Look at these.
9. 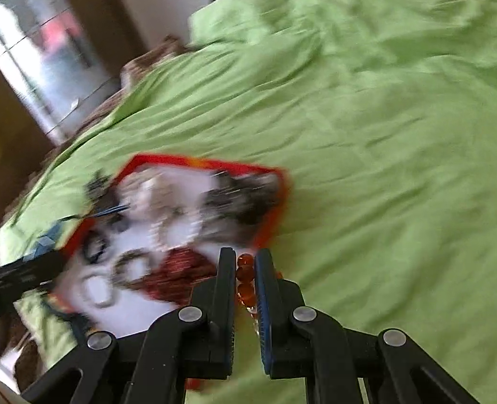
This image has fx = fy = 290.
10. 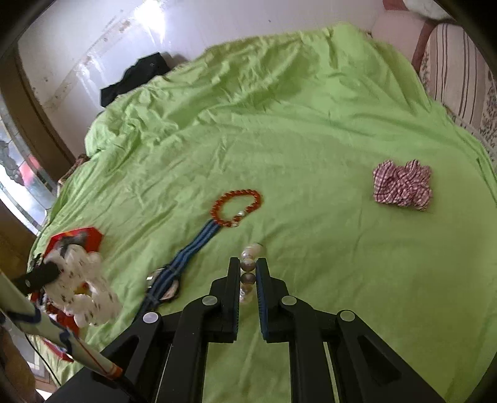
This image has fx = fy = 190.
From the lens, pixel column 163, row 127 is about 446 mm away.
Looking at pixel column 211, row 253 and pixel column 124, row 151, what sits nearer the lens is pixel column 211, row 253.
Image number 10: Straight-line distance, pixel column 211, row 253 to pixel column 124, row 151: 480 mm.
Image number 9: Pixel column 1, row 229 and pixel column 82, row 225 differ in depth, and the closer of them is pixel column 82, row 225.
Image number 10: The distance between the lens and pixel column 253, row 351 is 135 mm.
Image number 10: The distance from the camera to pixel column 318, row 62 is 302 mm.
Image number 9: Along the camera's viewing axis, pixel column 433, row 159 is 318 mm out.
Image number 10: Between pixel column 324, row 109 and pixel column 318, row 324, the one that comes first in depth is pixel column 318, row 324.
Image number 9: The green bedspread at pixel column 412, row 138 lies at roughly 349 mm from the camera.
